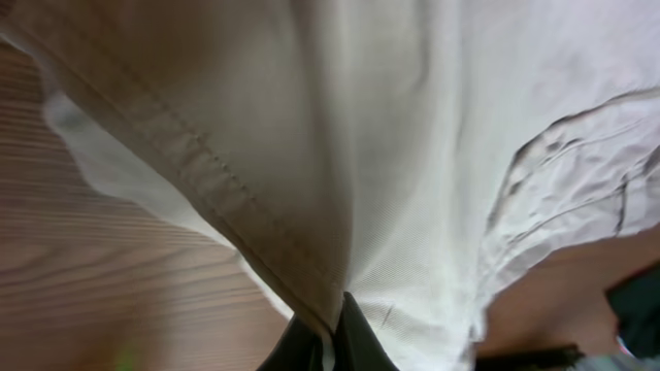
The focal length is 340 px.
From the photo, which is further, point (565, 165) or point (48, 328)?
point (565, 165)

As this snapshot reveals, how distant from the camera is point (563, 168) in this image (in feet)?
0.833

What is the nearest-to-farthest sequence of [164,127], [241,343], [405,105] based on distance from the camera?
1. [164,127]
2. [405,105]
3. [241,343]

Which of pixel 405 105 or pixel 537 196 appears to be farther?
pixel 537 196

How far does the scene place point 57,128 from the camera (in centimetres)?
14.2

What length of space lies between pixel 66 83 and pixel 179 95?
4.2 cm

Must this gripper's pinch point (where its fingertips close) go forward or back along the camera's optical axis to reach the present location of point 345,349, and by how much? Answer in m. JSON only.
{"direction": "back", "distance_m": 0.035}

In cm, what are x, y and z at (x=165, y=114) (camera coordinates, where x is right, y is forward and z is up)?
(-7.5, 15.1, 3.3)

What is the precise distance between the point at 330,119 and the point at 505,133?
12.3 cm

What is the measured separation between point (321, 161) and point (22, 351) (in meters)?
0.235

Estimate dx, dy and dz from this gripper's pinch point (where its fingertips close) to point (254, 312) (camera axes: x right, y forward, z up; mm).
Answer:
(-59, 164, -64)

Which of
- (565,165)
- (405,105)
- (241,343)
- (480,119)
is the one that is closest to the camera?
(405,105)

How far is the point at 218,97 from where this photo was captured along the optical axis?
0.500ft

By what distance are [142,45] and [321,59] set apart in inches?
2.88

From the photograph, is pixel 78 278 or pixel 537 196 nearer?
pixel 78 278

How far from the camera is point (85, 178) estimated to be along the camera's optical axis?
0.523ft

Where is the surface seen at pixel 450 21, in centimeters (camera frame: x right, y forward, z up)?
(5.6, 15.7, 7.8)

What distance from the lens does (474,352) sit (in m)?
0.440

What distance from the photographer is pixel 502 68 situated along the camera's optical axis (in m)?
0.185

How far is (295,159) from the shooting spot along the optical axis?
179 millimetres

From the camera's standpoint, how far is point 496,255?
0.990 feet

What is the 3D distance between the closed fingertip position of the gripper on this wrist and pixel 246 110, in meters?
0.102

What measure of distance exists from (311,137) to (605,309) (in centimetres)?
54.4

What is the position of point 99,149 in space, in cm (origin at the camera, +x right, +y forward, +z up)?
(-10.5, 15.1, 1.7)

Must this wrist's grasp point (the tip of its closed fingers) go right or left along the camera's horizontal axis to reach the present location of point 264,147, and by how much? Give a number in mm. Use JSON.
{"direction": "left", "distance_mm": 33}

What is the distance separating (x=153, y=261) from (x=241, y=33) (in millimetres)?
145

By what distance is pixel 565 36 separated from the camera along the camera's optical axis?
7.23 inches
